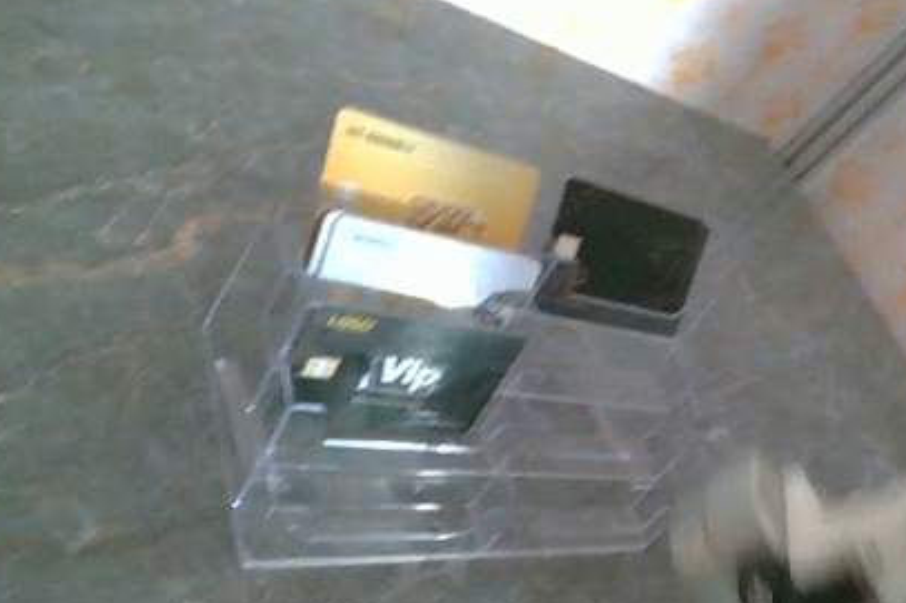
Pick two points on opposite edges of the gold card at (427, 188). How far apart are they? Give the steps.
Physical size ~ 3.2 cm
Edge pixels: (417, 228), (440, 140)
Size in the image = sqrt((440 - 417)**2 + (228 - 140)**2) = 91 px
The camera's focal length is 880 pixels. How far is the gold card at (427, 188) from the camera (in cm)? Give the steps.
Distance from the camera = focal length * physical size / size in the image = 880 * 3.2 / 91 = 30.9 cm
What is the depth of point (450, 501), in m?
0.359
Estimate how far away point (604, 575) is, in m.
0.395
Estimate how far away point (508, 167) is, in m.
0.330
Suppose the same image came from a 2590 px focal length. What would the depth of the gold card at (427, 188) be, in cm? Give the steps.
Distance from the camera = focal length * physical size / size in the image = 2590 * 3.2 / 91 = 91.1 cm
